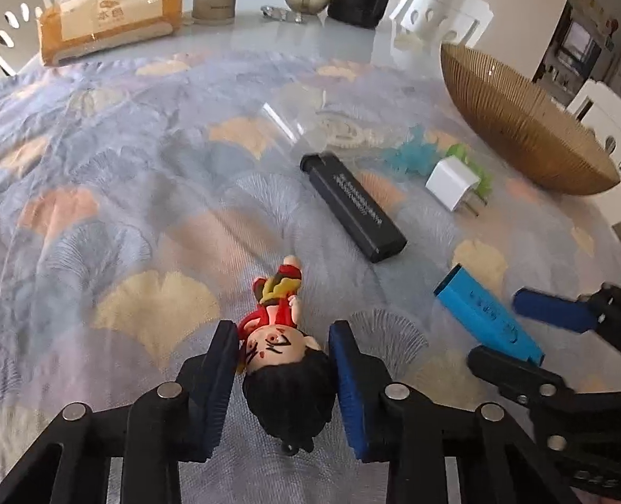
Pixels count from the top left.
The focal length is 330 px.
[request] What's the camera's distance to the point at x=446, y=11? A rough figure will do.
[reply] 66 cm
[request] Could you tell me how far apart the point at x=543, y=207 and the point at x=446, y=11 really are? A rough figure will do.
[reply] 74 cm
[request] What is the distance between the camera and the point at x=489, y=334? A rough figure will do.
[reply] 15 cm
[request] Quick check: how far is the point at x=97, y=29 from the point at x=451, y=250? A rough figure will do.
[reply] 44 cm
[request] Distance of the point at x=489, y=334 relative to the point at x=437, y=322? A rough figure will do.
[reply] 3 cm
[request] Please report the distance between the lens and the point at x=543, y=207. A rough figure will do.
[reply] 26 cm
[request] Estimate how far from the lens the point at x=451, y=250 is. A rough figure will do.
[reply] 19 cm
[request] Estimate the distance from the camera to the point at x=508, y=410. A rough figure will do.
[reply] 13 cm
